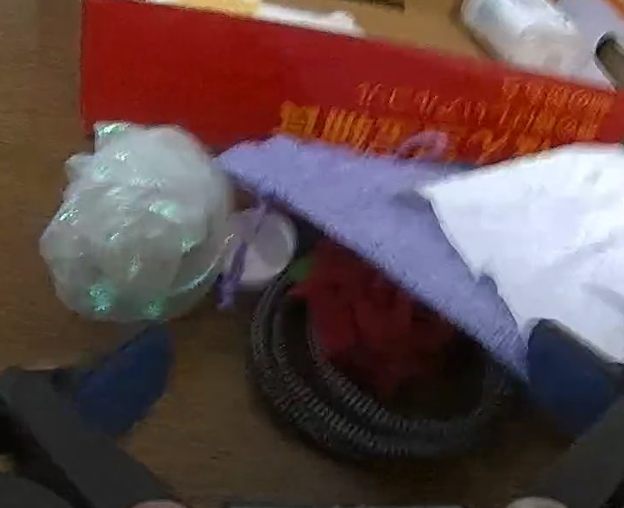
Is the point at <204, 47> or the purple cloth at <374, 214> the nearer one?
The purple cloth at <374, 214>
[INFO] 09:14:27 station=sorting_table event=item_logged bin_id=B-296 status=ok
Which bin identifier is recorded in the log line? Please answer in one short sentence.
The recorded bin identifier is B-296.
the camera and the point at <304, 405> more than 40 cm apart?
No
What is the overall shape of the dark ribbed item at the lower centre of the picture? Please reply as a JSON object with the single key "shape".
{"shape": "ring"}
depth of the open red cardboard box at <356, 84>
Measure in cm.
26.2 cm
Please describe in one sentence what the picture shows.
The picture shows a gripper's two jaws over a brown surface that holds a shiny, crumpled translucent bundle, a purple cloth, a white sheet, a dark ribbed coil and a red tuft, with a red box behind them.
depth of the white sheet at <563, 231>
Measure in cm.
21.3 cm
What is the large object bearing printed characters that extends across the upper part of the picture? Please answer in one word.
Box
